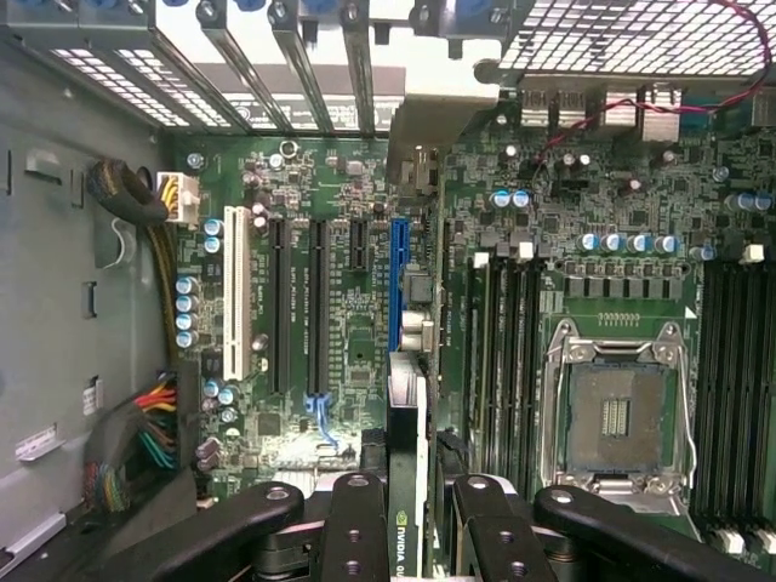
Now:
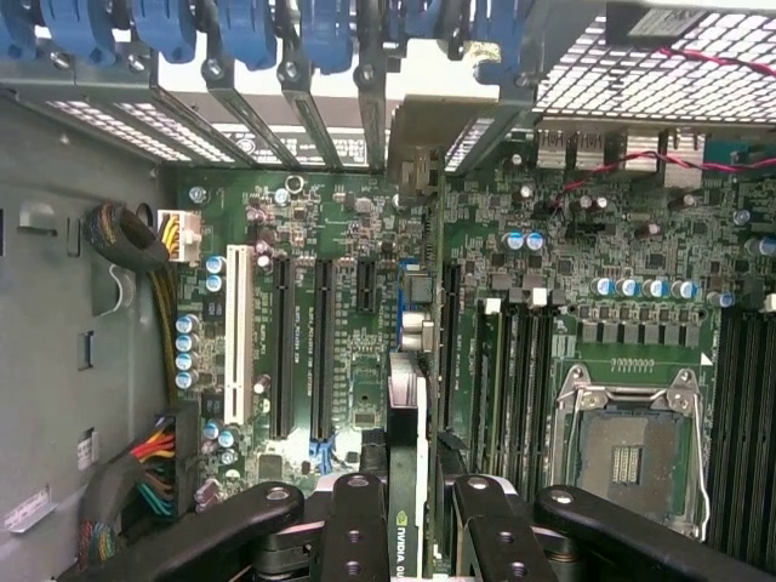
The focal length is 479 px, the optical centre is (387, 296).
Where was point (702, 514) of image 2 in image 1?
[690, 464]
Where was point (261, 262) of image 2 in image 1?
[257, 223]
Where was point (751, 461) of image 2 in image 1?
[735, 411]
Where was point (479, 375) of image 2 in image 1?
[470, 329]
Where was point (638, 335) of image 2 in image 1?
[623, 289]
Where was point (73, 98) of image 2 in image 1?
[76, 45]
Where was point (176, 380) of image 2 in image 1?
[177, 339]
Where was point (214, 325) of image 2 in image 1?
[212, 286]
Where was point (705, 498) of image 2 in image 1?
[692, 449]
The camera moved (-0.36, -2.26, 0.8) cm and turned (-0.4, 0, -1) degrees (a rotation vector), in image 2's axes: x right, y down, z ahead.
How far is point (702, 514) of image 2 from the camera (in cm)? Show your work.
In image 1: (690, 464)
Lens distortion: small
Without the rotation = (690, 464) rotated by (0.4, 0, 1) degrees = (686, 465)
Parallax in y = 465 - 514 = -49 px
Pixels from centre = 465 - 296 = 169 px
Depth = (focal length · move down - pixels from centre · move ahead) / parallax = (479 · (-2.26) - 169 · 0.8) / (-49) = (-1082.54 - 135.2) / (-49) = -1217.74 / (-49) = 24.9 cm
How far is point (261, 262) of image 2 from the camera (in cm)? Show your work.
In image 1: (257, 223)
Lens distortion: small
Without the rotation = (257, 223) rotated by (0.4, 0, 1) degrees = (258, 217)
Parallax in y = 217 - 262 = -45 px
Pixels from centre = 217 - 296 = -79 px
Depth = (focal length · move down - pixels from centre · move ahead) / parallax = (479 · (-2.26) - (-79) · 0.8) / (-45) = (-1082.54 - (-63.2)) / (-45) = -1019.34 / (-45) = 22.7 cm
